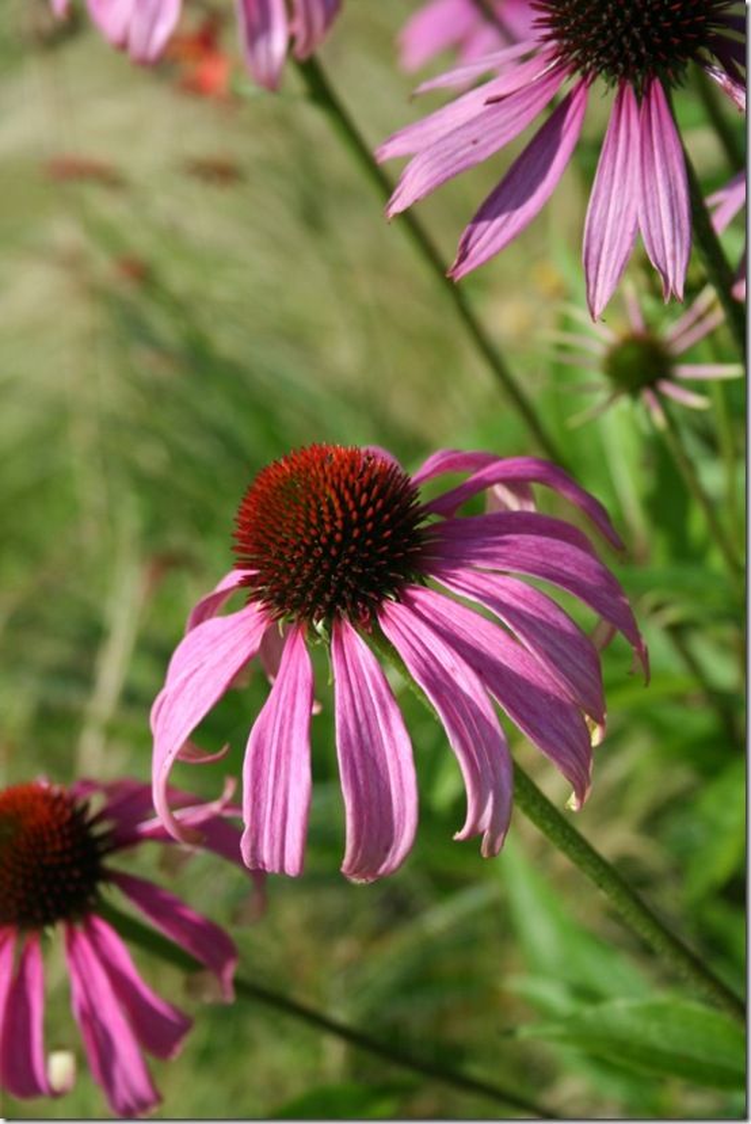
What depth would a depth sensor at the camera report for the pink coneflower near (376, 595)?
35.4cm.
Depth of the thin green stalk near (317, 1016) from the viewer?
40.8cm.
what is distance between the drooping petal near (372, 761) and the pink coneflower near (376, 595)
3.6cm.
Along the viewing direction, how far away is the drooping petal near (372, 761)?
32.8cm.
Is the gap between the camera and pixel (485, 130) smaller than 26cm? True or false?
False.
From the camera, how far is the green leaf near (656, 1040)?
41.0cm.
